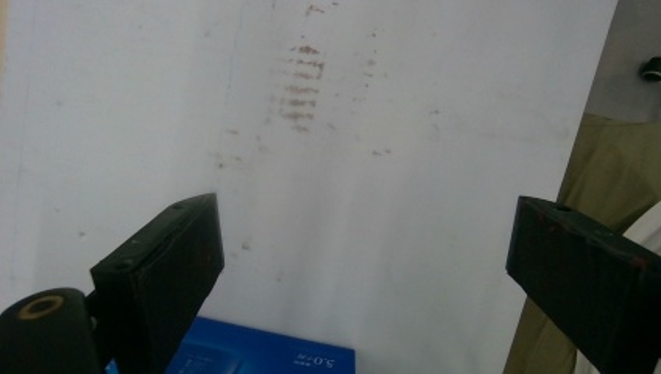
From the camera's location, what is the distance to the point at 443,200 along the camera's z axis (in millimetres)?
296

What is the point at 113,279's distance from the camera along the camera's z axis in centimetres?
6.0

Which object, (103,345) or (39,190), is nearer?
(103,345)

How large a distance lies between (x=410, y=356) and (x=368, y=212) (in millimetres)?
140

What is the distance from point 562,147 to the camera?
0.945ft

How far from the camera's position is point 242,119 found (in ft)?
0.968

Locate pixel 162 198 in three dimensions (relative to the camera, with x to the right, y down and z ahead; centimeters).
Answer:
(-15.2, 1.0, 30.6)

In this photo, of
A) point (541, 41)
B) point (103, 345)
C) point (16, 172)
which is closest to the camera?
point (103, 345)

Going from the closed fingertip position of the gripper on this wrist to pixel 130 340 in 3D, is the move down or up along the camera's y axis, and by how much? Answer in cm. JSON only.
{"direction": "down", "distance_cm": 2.2}

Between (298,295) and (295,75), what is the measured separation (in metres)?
0.196

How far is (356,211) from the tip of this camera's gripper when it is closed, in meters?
0.187

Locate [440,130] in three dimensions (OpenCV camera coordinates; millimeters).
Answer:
(94, -50, 291)

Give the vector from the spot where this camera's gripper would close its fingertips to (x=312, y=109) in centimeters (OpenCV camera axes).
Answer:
(-2.5, -7.5, 17.9)

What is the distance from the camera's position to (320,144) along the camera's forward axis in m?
0.295

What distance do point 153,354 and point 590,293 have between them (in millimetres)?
89

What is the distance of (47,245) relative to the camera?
0.314 metres

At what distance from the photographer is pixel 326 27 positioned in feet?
0.939

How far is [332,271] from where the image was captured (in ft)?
1.003

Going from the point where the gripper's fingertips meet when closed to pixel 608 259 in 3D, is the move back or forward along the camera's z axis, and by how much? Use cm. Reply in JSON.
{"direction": "back", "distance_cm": 4.9}

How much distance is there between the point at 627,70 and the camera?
0.873 m

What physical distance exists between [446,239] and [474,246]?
1.02 inches

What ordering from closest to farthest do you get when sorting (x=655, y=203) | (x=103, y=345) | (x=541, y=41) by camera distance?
(x=103, y=345), (x=541, y=41), (x=655, y=203)

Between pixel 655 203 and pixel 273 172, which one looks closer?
pixel 273 172

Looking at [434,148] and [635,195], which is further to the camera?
[635,195]

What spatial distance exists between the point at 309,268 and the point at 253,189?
8.7cm

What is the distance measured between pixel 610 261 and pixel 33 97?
1.351 feet

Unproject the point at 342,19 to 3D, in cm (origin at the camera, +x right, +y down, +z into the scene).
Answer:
(1.0, -14.3, 28.6)
